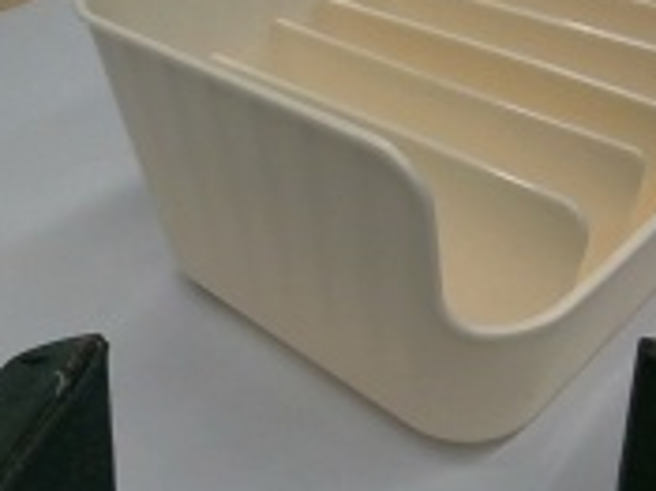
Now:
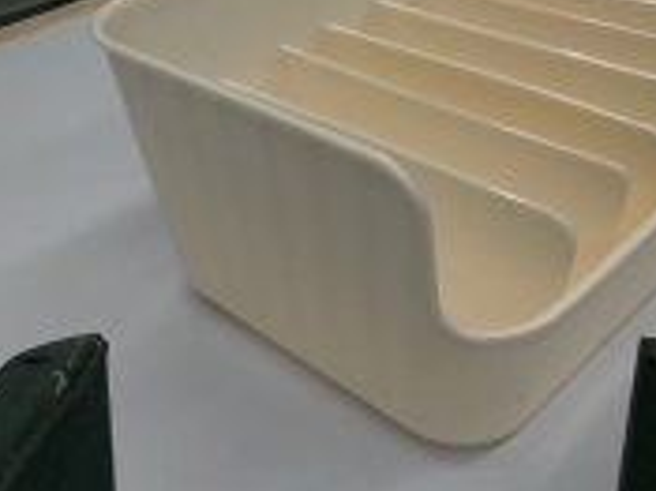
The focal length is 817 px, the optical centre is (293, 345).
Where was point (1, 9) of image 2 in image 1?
out of view
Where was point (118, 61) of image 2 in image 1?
[101, 37]
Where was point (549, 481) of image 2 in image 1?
[556, 480]
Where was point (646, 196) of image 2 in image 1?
out of view
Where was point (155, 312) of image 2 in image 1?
[147, 300]
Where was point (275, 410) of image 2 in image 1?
[271, 404]
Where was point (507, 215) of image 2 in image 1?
[515, 201]
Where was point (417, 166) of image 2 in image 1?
[420, 149]
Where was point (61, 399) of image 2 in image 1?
on the gripper
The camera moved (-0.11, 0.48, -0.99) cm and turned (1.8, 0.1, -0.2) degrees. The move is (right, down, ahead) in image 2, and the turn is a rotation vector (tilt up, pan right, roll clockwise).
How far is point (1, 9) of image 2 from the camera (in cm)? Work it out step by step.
Same point in image 1: out of view, so can't triangulate
Depth by eye ≈ 171.3 cm
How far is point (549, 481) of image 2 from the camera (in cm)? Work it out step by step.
Same point in image 1: (556, 480)
Lens distortion: small
Corrected for the turn = (556, 480) rotated by (-1.8, -0.1, 0.2) degrees = (555, 507)
Parallax in y = 507 - 481 = 26 px
Pixels from centre = 507 - 345 = 162 px
Depth = (focal length * move down - pixels from centre * move ahead) / parallax = (817 * 0.48 - 162 * (-0.99)) / 26 = (392.16 - (-160.38)) / 26 = 552.54 / 26 = 21.3 cm
